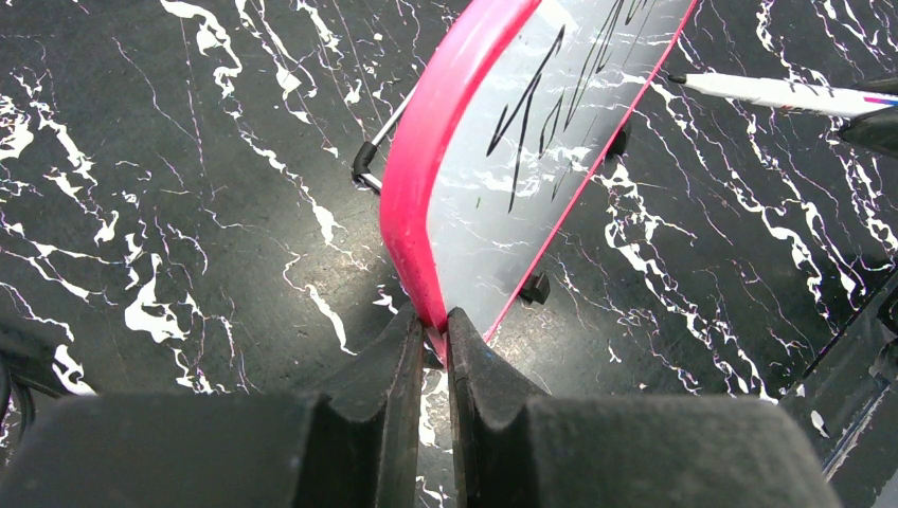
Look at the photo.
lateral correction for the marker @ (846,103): Right 16.1 cm
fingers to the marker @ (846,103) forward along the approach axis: 7.8 cm
